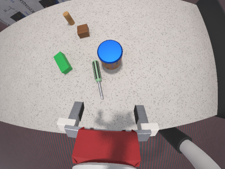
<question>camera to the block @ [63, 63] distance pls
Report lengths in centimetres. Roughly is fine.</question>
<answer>Close to 38 centimetres.</answer>
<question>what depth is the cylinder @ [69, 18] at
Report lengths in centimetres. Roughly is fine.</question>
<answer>Maybe 37 centimetres.</answer>
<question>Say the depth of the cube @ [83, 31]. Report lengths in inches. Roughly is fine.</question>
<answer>15 inches.</answer>
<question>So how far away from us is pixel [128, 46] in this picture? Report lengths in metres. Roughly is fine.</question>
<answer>Estimated at 0.41 metres.</answer>
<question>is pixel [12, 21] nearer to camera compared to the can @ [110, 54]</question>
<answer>no</answer>
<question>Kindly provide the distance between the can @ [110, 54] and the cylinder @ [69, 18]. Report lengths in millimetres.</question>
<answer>roughly 263 millimetres</answer>
